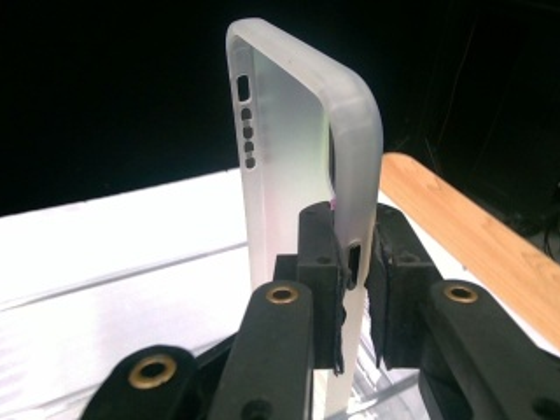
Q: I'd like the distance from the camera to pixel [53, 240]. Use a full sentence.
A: From the lens, pixel [53, 240] is about 30.6 centimetres away.
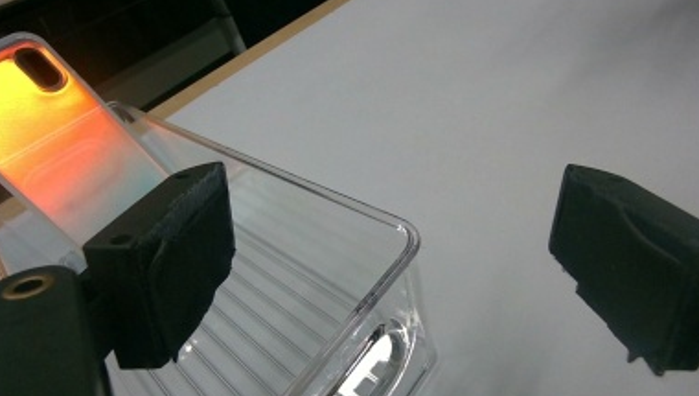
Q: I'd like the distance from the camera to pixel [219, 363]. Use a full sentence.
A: From the lens, pixel [219, 363] is about 19.0 centimetres away.
